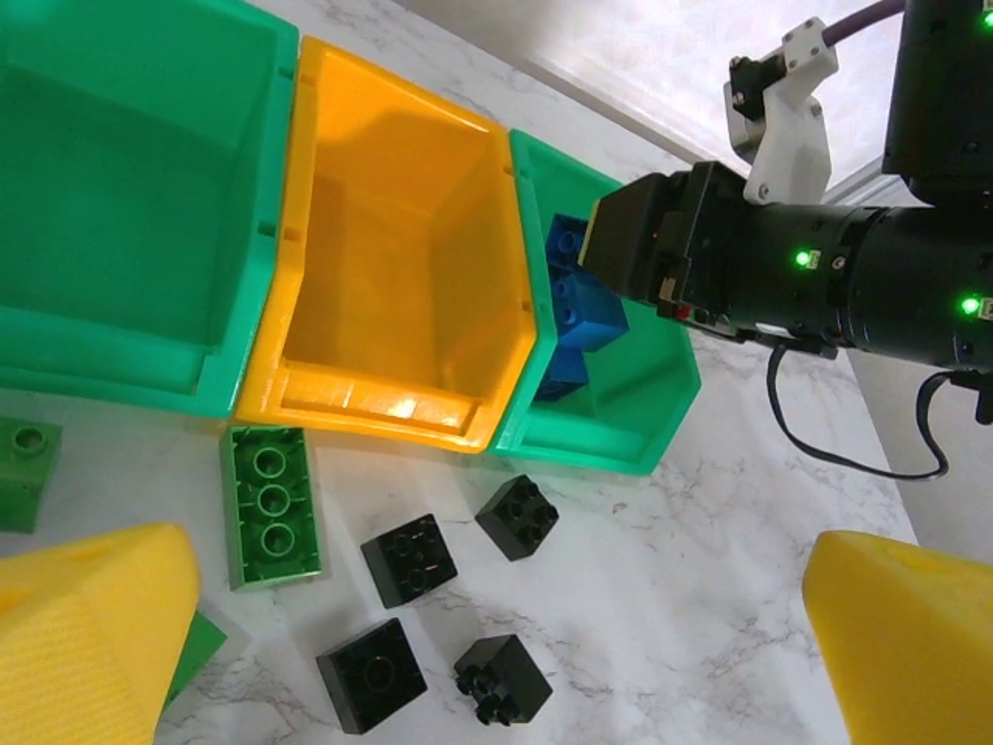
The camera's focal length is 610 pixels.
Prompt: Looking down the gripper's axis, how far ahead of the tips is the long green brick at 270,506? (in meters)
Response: Around 0.122 m to go.

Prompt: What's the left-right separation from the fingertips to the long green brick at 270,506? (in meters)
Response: Looks like 0.097 m left.

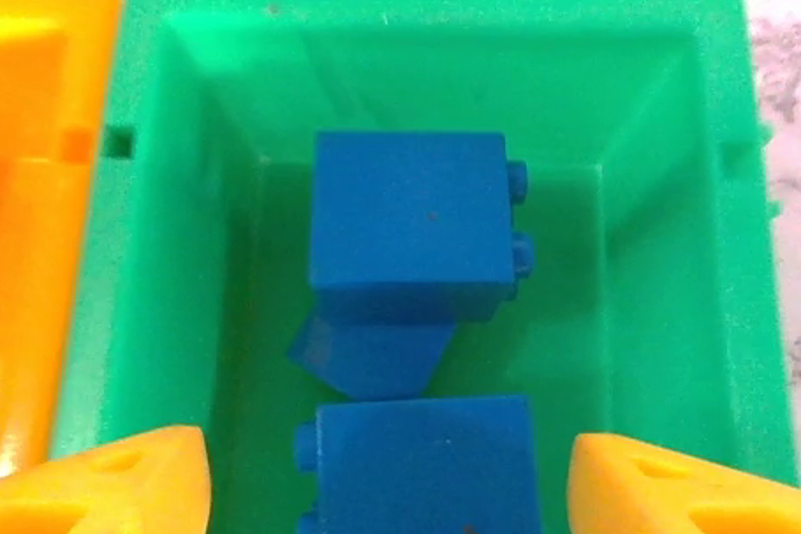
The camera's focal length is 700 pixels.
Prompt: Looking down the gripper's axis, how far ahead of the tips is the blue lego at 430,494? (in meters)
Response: Around 0.018 m to go.

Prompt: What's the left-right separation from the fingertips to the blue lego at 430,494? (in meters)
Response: Looks like 0.007 m right.

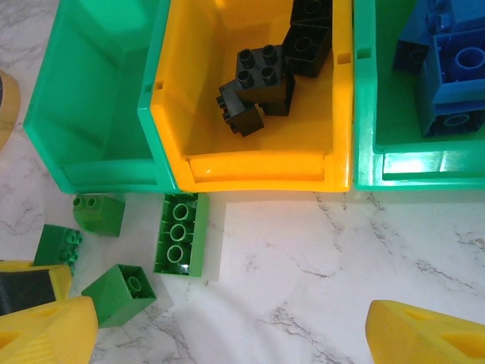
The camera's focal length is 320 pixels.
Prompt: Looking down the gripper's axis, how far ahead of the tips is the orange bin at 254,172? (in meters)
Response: Around 0.126 m to go.

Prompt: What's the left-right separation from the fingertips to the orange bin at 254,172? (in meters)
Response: Looks like 0.014 m right.

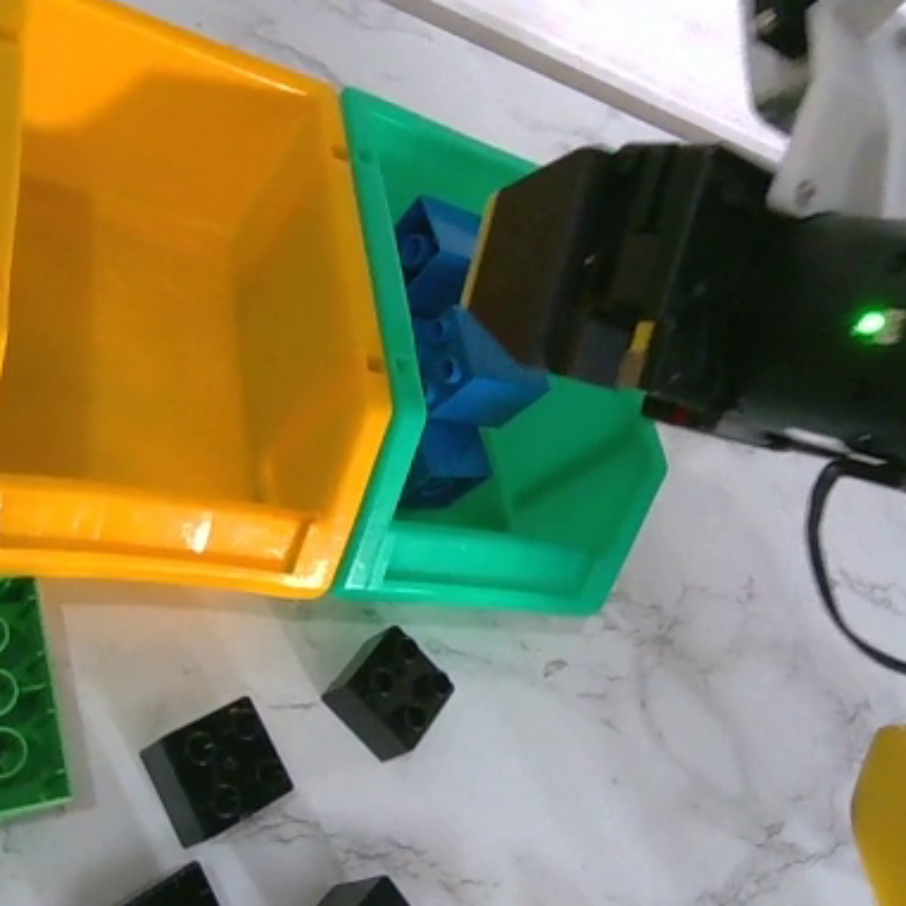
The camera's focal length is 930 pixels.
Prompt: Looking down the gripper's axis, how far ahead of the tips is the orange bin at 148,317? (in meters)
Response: Around 0.260 m to go.

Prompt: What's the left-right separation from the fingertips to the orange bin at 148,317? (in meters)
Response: Looks like 0.092 m left.

